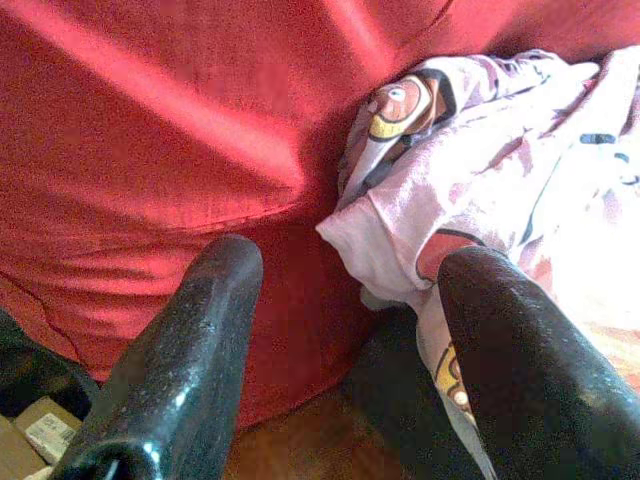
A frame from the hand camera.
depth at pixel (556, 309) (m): 0.070
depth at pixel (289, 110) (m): 0.248
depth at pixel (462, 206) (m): 0.305
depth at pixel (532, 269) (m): 0.320
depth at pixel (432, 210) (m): 0.303
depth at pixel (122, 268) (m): 0.288
